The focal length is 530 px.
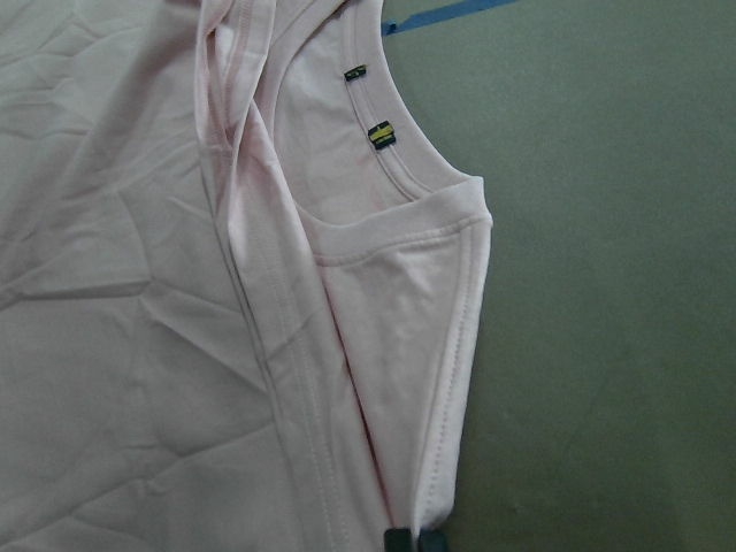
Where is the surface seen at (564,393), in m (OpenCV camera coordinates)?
(0.078, 0.048, 0.214)

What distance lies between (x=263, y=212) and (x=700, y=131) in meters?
0.211

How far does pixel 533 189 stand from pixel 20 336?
10.48 inches

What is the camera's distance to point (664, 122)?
249mm

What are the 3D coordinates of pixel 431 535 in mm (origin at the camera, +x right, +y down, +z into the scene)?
(19, 79, 160)

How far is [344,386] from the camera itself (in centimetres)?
22.4

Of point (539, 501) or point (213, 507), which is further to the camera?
point (213, 507)

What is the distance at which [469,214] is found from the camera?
0.235 m

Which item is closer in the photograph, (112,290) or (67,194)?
(112,290)

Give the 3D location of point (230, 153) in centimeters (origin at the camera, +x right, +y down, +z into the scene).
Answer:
(-7.5, -6.6, 28.9)

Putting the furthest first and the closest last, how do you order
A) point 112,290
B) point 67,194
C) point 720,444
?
1. point 67,194
2. point 112,290
3. point 720,444

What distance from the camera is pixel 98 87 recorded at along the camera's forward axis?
32.6 centimetres

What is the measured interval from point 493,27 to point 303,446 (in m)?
0.236

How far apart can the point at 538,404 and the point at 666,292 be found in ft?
0.235

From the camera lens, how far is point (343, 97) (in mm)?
288

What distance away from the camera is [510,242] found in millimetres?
242

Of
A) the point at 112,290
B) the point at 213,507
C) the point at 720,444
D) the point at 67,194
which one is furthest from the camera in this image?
the point at 67,194

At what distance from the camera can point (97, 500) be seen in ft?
0.765

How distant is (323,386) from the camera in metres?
0.227

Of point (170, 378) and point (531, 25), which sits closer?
point (170, 378)

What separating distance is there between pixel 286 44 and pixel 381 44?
56mm

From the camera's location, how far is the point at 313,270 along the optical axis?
9.78 inches

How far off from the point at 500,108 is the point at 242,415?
193mm
